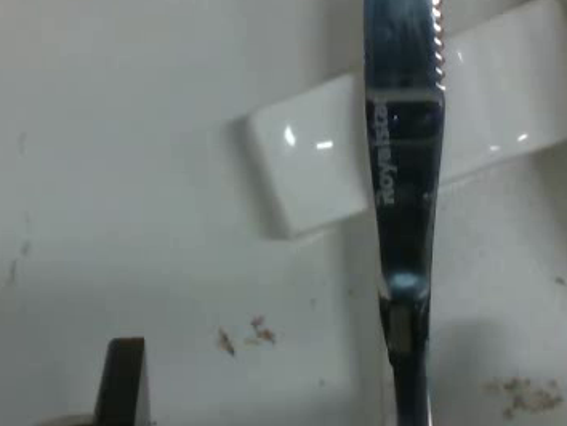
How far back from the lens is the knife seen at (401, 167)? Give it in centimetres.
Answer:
22.0 centimetres
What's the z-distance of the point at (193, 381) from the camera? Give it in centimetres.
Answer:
23.5 centimetres
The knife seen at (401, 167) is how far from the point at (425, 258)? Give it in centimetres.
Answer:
2.2 centimetres
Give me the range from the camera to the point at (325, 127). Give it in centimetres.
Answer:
22.5 centimetres
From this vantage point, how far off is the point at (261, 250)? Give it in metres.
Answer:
0.234 metres
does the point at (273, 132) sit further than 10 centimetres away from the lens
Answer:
yes
